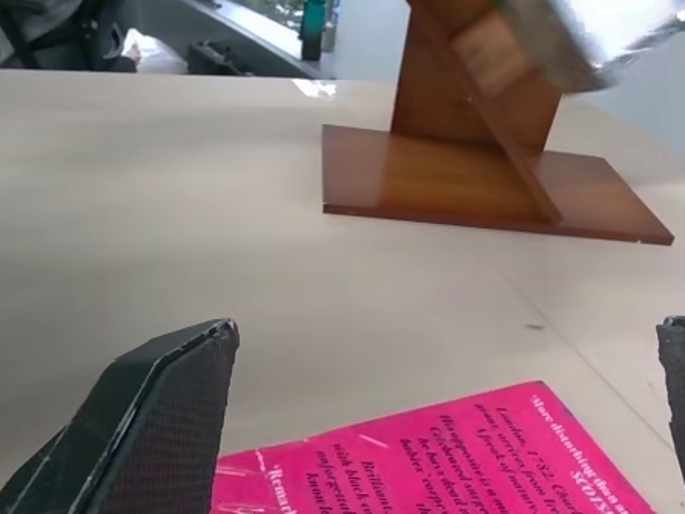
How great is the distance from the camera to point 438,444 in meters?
0.233

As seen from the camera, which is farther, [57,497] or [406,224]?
[406,224]

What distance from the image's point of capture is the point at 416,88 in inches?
20.42

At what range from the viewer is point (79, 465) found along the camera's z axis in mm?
63

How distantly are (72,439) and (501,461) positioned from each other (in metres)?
0.195

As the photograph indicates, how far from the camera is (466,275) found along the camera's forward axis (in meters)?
0.384

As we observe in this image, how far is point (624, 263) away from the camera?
1.416 feet

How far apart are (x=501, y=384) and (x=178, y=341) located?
232mm

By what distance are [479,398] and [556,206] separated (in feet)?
0.844

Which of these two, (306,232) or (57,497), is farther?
(306,232)

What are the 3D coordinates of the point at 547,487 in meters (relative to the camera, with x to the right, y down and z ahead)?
(0.077, 0.087, 0.218)

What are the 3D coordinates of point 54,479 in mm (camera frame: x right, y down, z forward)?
(-29, 23, 62)

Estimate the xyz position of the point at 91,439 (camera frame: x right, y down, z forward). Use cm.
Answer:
(-2.7, 2.0, 6.6)

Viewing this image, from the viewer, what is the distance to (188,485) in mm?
78

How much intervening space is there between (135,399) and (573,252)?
0.412 meters

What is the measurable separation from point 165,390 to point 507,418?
20.9 cm

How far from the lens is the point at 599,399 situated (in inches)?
11.37

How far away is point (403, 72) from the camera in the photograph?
51.3 centimetres

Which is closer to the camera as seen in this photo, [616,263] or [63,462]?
[63,462]

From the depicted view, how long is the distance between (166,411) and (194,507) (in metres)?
0.016

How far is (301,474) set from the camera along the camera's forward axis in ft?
0.692
